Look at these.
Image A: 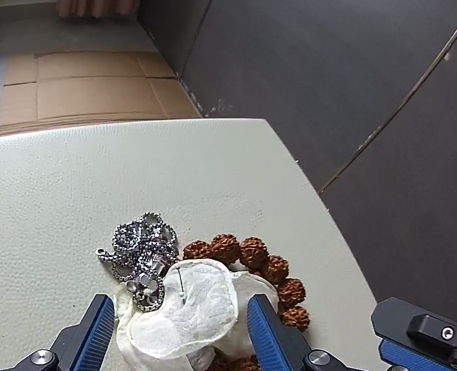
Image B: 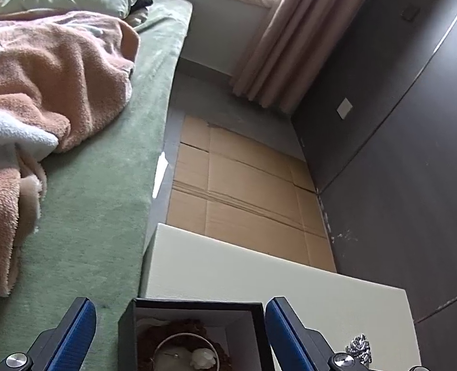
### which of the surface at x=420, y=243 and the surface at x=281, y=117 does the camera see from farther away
surface at x=281, y=117

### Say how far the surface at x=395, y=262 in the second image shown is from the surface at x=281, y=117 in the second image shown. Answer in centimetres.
119.3

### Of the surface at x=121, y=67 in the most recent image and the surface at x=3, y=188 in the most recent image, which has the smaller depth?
surface at x=3, y=188 in the most recent image

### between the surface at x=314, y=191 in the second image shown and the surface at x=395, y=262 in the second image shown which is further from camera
surface at x=314, y=191 in the second image shown

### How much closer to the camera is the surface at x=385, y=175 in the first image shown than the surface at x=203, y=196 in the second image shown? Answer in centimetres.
48.2

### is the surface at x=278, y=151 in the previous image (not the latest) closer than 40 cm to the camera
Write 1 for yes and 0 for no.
1

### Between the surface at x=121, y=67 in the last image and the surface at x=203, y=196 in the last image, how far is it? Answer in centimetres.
65.5

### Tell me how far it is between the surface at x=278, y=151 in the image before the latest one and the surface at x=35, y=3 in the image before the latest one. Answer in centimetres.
157.2

